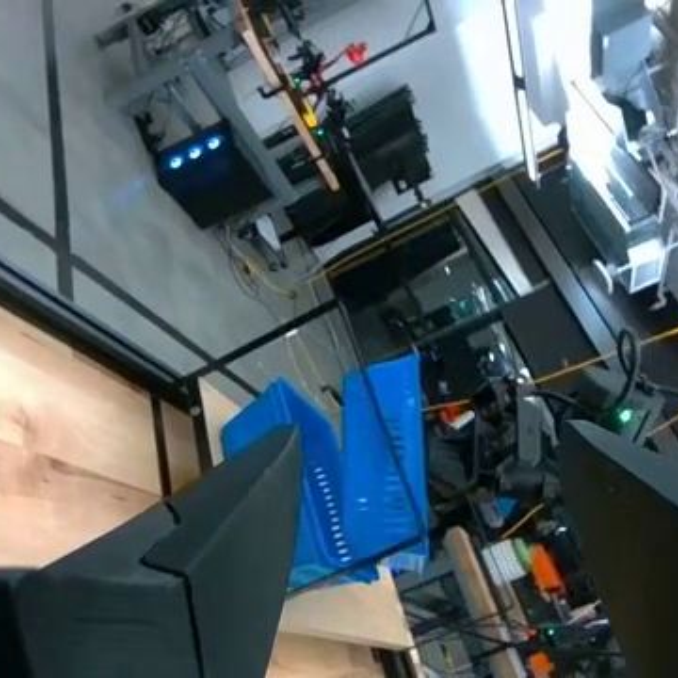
viewer distance to the blue basket near (383,515): 388 mm
the blue basket near (383,515) longest dimension: 118 mm
estimated width of the blue basket near (383,515): 52 mm
